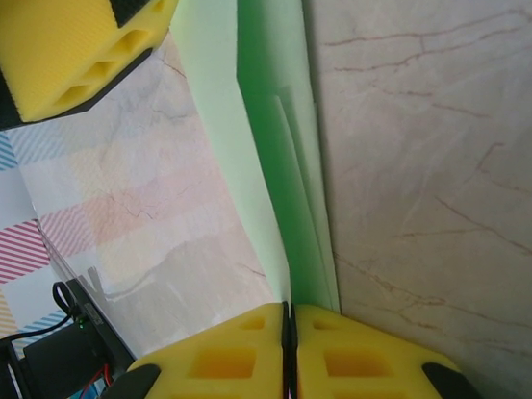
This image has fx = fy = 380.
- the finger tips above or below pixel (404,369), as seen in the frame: above
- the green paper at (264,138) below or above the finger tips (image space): above
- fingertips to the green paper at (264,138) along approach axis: 0.4 inches
